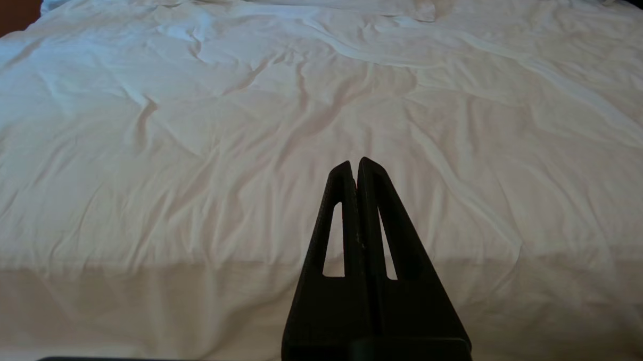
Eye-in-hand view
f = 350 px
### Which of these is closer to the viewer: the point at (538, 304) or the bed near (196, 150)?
Of the two, the point at (538, 304) and the bed near (196, 150), the one nearest the camera is the point at (538, 304).

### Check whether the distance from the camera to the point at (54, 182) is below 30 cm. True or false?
False

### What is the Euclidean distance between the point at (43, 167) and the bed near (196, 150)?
From the point at (43, 167) to the bed near (196, 150) it is 20.2 cm.

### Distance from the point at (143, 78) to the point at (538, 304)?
Between the point at (538, 304) and the point at (143, 78), the distance is 71.5 cm.

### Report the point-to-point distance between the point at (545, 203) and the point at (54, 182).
The estimated distance from the point at (54, 182) to the point at (545, 203) is 59.7 cm.

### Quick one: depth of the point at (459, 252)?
The range from the camera to the point at (459, 252) is 36.7 cm.

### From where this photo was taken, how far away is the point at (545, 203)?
The image puts the point at (545, 203) at a depth of 38.5 cm.

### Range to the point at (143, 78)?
The point at (143, 78) has a depth from the camera of 64.3 cm.

